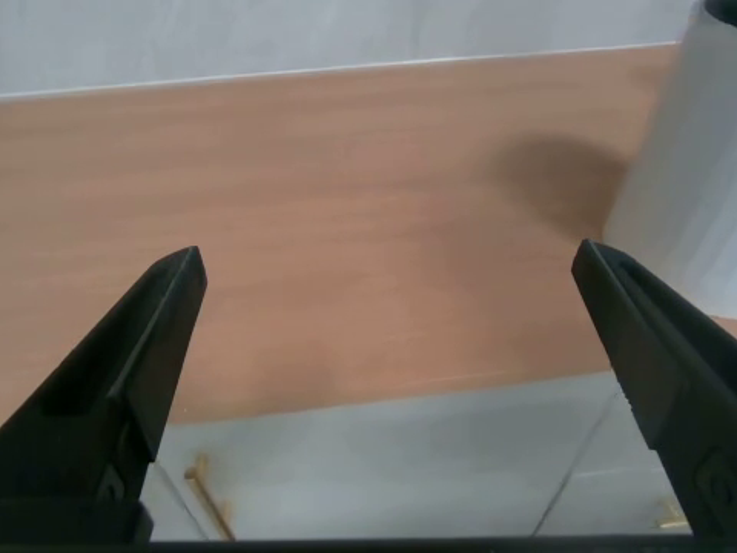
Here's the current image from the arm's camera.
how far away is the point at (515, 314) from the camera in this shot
The camera is separated from the point at (515, 314) by 13.9 in.
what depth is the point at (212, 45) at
Seen from the camera, the point at (212, 45) lies at a depth of 27.0 in.
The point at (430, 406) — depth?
Measured from the camera, the point at (430, 406) is 13.4 in away.
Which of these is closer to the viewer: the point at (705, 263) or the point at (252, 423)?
Comparing how far the point at (705, 263) and the point at (252, 423) are from the camera, the nearer is the point at (252, 423).
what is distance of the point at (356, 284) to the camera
In this image, the depth of the point at (356, 284) is roughly 14.7 in.
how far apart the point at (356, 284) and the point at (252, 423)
The distance from the point at (356, 284) to the point at (252, 423) is 4.8 in.
